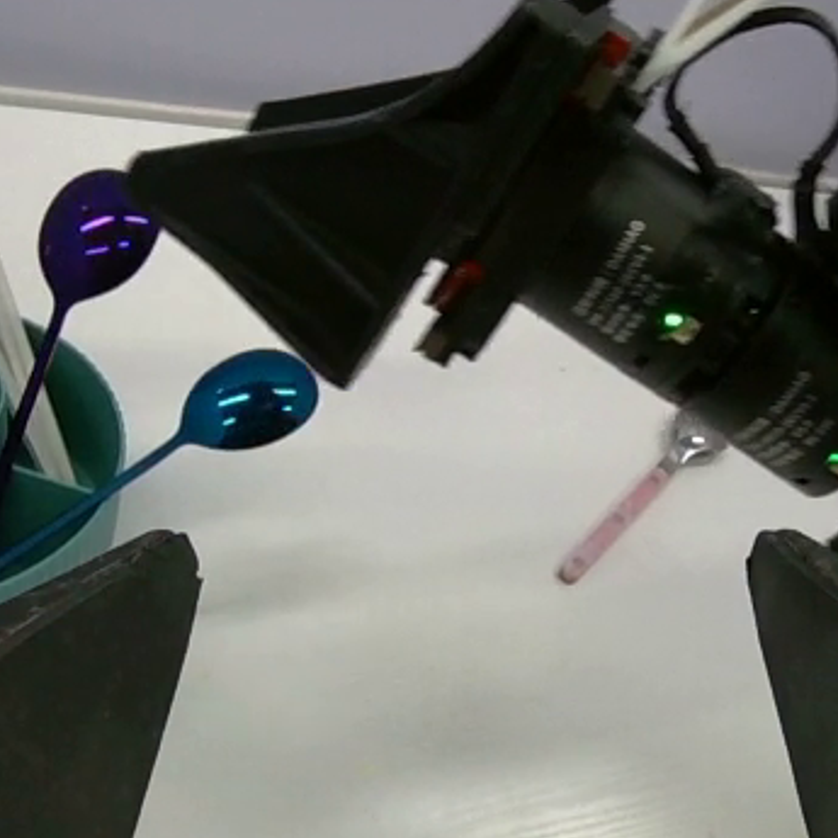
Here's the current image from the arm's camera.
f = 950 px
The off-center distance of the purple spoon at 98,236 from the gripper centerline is 150mm to the left.
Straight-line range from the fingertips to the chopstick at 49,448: 309mm.
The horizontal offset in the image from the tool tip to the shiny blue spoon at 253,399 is 92mm to the left.
